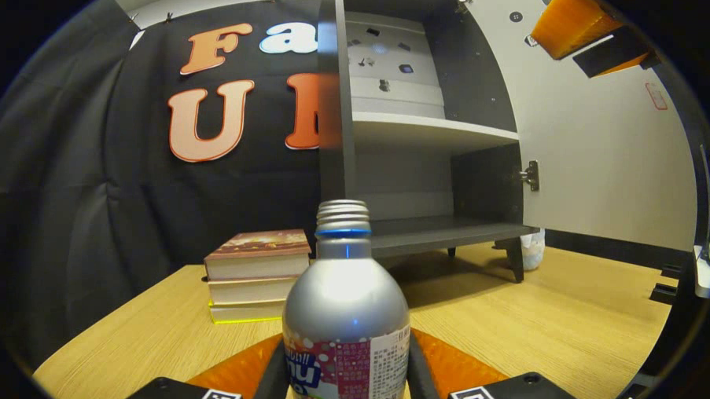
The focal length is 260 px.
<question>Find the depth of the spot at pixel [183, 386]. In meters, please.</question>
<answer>0.054 m</answer>
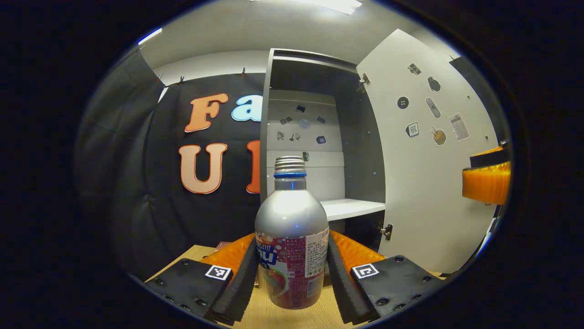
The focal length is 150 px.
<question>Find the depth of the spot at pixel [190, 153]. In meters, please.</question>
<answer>0.689 m</answer>
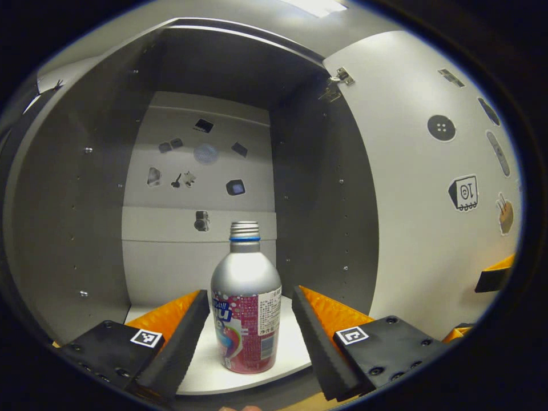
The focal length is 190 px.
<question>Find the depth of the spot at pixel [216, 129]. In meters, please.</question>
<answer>0.416 m</answer>
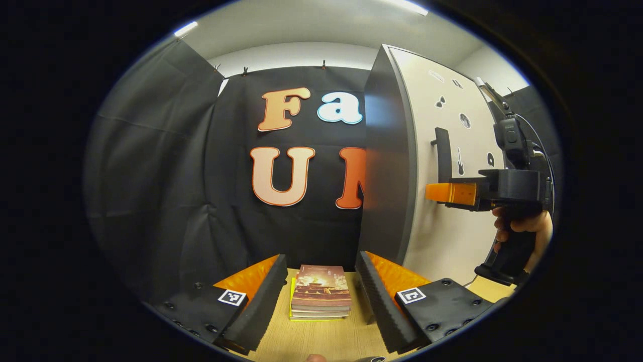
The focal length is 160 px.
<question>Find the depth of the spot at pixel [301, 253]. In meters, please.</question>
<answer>0.705 m</answer>
